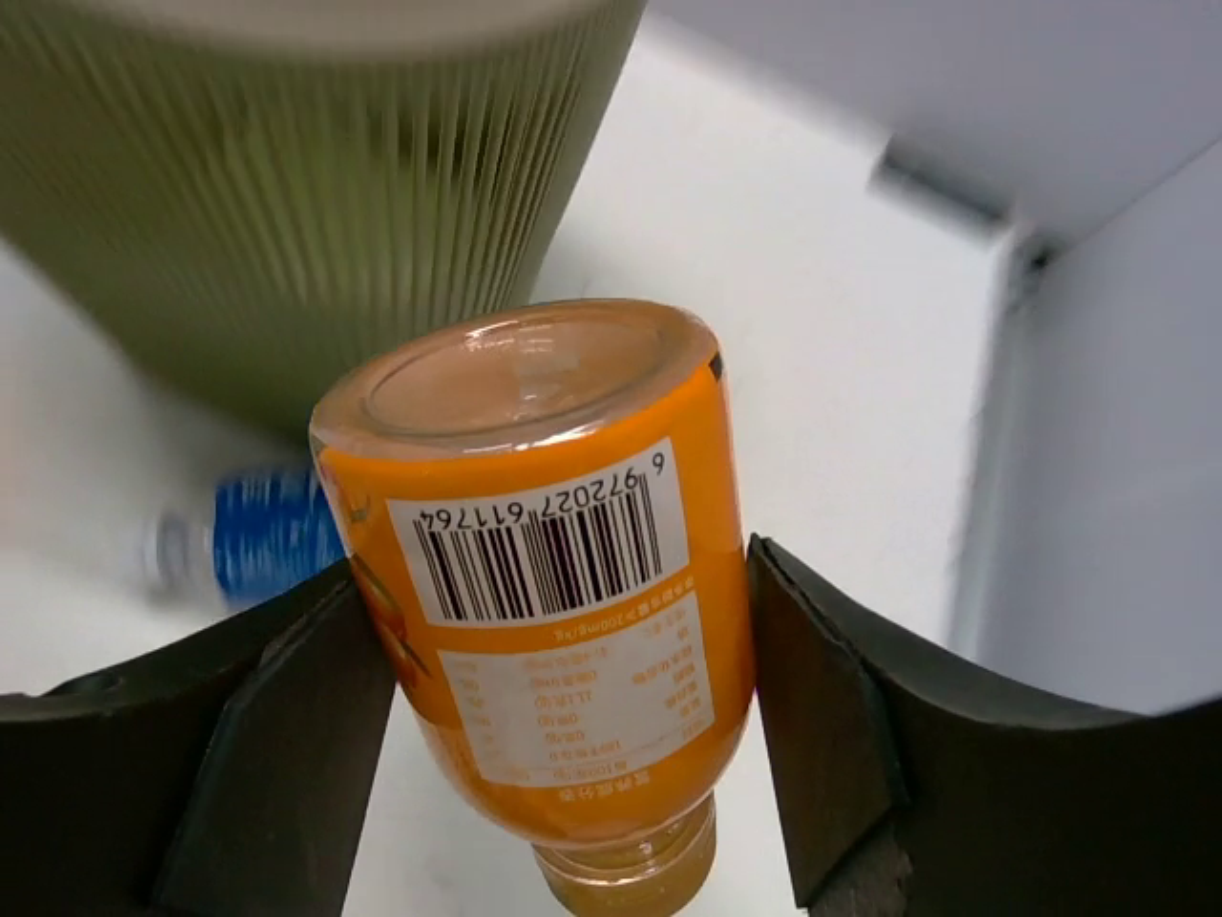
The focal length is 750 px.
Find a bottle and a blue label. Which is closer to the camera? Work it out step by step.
Bottle: pixel (527, 469), depth ≈ 9.3 cm
Blue label: pixel (273, 533), depth ≈ 32.4 cm
Compare the depths: 9.3 < 32.4
Closer to the camera: bottle
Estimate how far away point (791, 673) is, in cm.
11.4
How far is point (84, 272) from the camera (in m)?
0.240
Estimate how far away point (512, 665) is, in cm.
10.5
